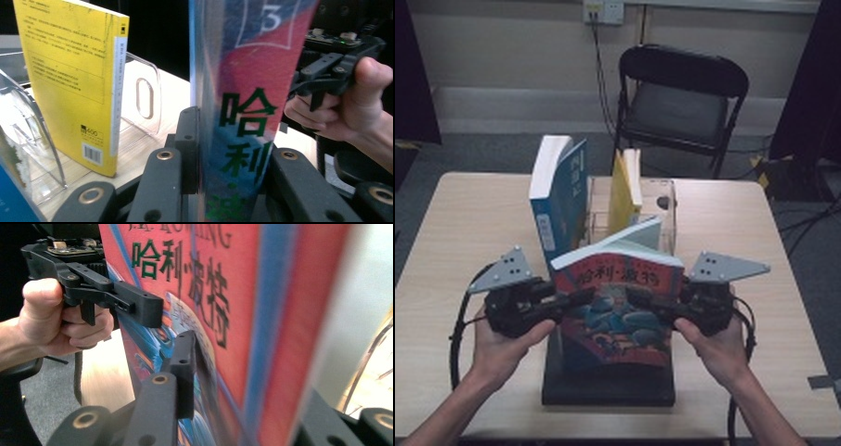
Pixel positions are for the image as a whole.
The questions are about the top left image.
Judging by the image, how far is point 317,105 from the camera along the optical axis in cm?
18.5

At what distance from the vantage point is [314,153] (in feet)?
1.385

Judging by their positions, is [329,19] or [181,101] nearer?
[329,19]

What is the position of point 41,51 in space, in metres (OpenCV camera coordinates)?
(-0.192, -0.074, 0.246)

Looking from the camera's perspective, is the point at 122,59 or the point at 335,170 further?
the point at 335,170

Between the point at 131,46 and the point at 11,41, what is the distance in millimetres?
679

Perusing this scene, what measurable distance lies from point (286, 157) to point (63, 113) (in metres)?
0.300

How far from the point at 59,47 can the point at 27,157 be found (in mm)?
181

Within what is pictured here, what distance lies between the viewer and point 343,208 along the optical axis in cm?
4.9

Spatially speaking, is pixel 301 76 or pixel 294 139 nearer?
pixel 301 76

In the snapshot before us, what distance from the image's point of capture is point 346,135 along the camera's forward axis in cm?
23.2

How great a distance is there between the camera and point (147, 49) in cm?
144.3

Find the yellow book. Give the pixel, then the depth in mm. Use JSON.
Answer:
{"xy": [73, 78], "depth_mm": 245}

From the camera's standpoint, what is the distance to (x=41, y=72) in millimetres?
261

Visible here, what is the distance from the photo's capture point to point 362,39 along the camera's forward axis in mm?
184

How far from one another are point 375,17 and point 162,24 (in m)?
1.286

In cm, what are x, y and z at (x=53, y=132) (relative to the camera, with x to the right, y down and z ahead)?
(-21.9, 3.2, 30.5)

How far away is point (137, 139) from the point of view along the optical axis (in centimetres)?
37.7
